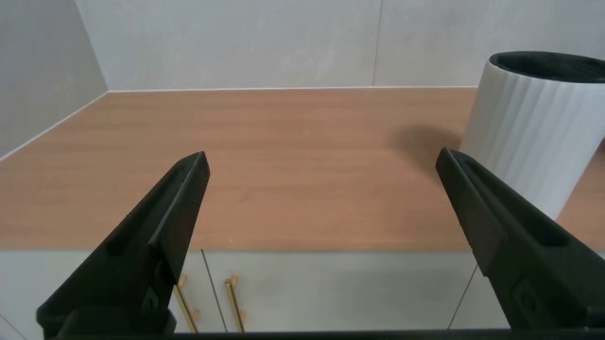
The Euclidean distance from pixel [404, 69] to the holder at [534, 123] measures 0.549 meters.
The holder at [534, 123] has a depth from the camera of 0.318 meters.
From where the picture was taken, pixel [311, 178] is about 0.477 meters away.
